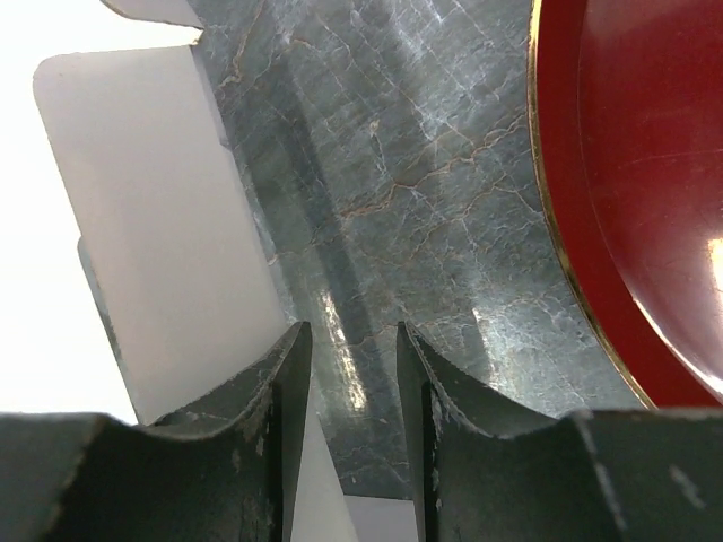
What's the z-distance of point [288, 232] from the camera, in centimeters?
Roughly 21.8 cm
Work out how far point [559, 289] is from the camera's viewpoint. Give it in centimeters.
Roughly 15.9 cm
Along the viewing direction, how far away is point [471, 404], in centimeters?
Roughly 8.1 cm
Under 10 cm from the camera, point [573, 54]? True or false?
False
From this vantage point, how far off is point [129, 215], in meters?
Roughly 0.122 m
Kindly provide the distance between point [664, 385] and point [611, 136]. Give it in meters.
Roughly 0.077 m
